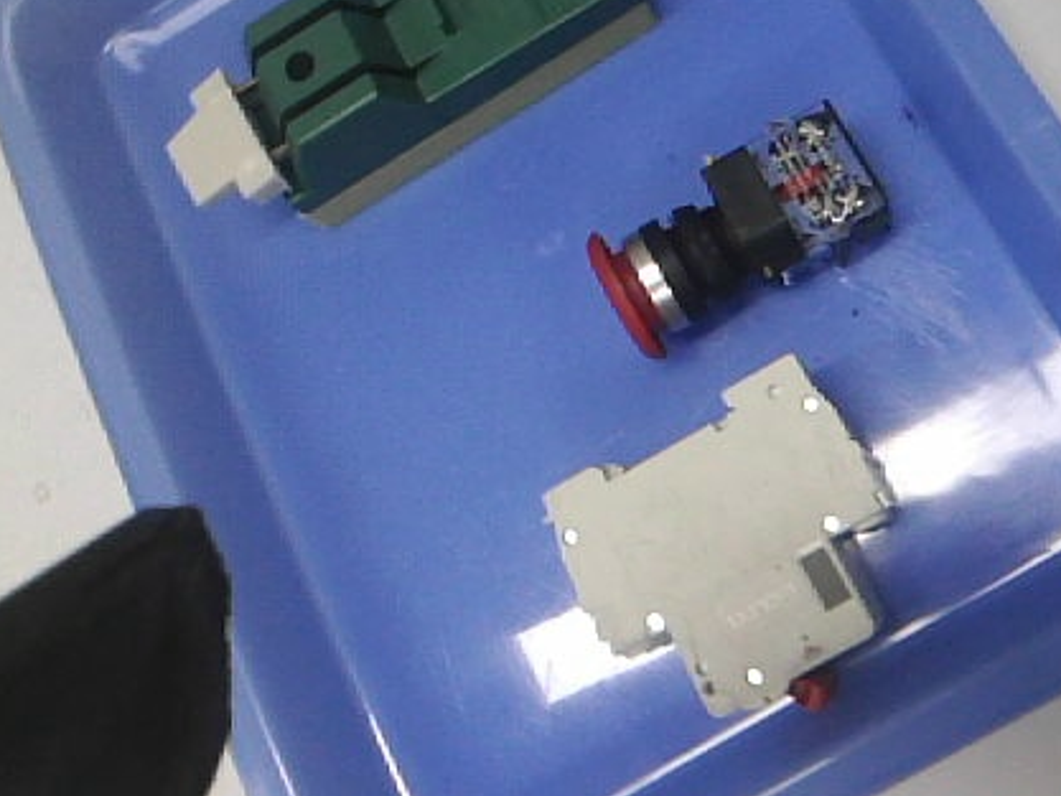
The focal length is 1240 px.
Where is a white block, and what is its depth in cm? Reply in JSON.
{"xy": [718, 565], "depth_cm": 29.4}
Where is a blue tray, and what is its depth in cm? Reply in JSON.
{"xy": [85, 41], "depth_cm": 40.1}
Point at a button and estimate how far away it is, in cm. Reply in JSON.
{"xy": [731, 240], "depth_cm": 31.7}
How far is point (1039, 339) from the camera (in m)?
0.320
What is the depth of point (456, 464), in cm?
35.2
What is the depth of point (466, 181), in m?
0.368
